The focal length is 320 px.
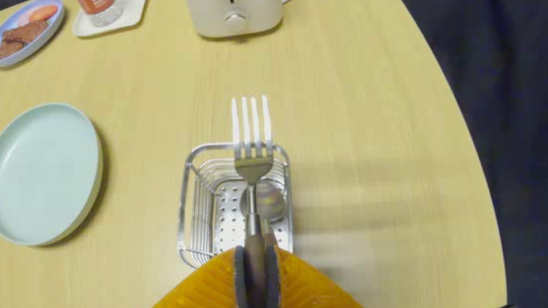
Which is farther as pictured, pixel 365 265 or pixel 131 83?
pixel 131 83

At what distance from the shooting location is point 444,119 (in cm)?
33.9

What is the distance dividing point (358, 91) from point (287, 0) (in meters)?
0.22

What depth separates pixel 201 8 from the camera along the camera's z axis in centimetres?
35.1

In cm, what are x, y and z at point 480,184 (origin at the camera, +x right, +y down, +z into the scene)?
(23.0, 4.8, 30.1)

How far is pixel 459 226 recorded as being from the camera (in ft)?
0.93

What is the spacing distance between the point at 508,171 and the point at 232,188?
802 mm

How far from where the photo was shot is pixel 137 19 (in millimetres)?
439

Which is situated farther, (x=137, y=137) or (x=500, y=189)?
(x=500, y=189)

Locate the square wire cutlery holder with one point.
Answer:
(216, 206)

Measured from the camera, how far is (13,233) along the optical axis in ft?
0.92

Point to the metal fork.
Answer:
(253, 147)

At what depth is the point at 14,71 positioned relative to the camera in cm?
41.8

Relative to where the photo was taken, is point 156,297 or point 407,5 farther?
point 407,5

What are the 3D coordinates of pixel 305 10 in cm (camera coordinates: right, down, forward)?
(4.9, -24.7, 43.4)

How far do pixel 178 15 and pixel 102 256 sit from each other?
1.367 ft

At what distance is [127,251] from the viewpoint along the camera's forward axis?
0.950ft

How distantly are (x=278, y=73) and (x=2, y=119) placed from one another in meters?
0.45

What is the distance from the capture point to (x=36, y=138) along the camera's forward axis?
13.55 inches
